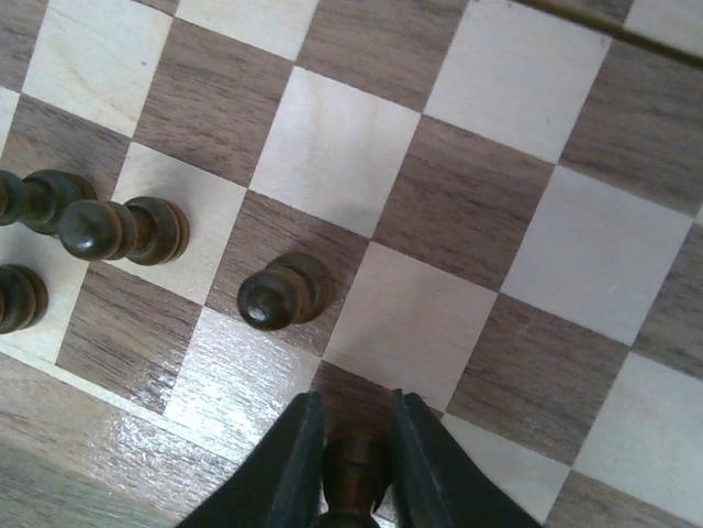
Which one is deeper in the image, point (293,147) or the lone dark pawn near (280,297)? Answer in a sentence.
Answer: In this photo, of the lone dark pawn near (280,297) and point (293,147), the more distant one is point (293,147).
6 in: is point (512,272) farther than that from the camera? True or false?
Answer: false
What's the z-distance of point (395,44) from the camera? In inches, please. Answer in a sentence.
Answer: In camera coordinates, point (395,44) has a depth of 3.7 in.
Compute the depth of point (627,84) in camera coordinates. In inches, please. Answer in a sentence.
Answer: The z-distance from the camera to point (627,84) is 3.5 in.
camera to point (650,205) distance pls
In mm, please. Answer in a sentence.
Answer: The range from the camera to point (650,205) is 90 mm.
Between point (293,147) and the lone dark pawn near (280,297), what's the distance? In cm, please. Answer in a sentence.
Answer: The segment joining point (293,147) and the lone dark pawn near (280,297) has a length of 4.0 cm.
